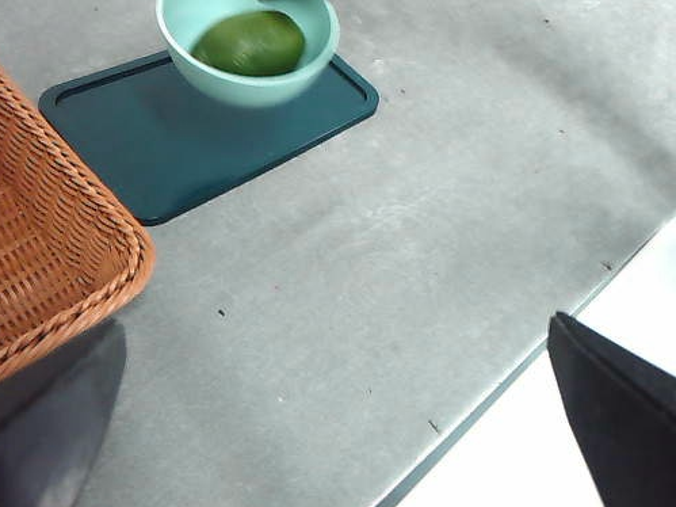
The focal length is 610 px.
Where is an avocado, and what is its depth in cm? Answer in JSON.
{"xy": [249, 42], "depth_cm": 50.0}
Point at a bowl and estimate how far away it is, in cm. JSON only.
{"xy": [187, 2], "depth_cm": 49.5}
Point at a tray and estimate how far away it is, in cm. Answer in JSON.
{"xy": [168, 137], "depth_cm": 50.8}
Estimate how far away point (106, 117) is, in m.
0.508
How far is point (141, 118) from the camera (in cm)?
51.6
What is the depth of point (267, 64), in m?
0.504
